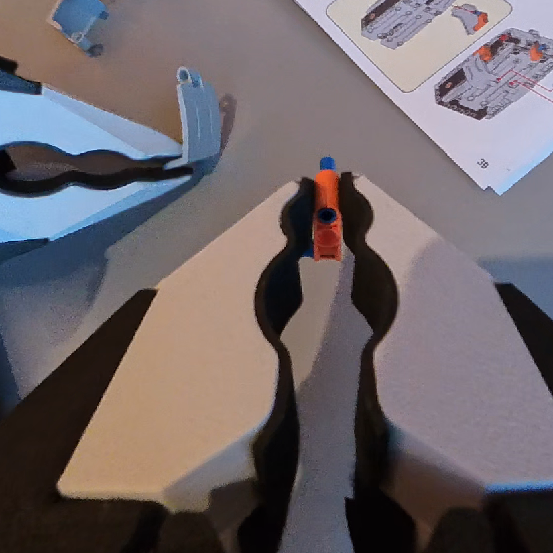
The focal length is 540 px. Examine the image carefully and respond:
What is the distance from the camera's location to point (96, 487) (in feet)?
0.228

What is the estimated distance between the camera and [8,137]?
20.8cm

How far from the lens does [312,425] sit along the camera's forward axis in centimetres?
19.9

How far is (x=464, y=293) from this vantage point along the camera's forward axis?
0.091 m

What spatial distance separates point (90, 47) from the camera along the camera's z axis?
0.308 metres

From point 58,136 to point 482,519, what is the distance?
0.666 feet

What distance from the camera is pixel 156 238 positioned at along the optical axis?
25.6 cm

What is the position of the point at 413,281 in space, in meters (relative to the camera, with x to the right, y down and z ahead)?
(0.025, 0.001, 0.095)

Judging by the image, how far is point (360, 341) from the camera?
0.657ft

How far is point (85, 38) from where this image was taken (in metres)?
0.304

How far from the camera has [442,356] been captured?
0.264 feet

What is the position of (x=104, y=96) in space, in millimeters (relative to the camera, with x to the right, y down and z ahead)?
(-92, -101, 302)

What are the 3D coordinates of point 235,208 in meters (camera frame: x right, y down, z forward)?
(-0.017, -0.031, 0.242)
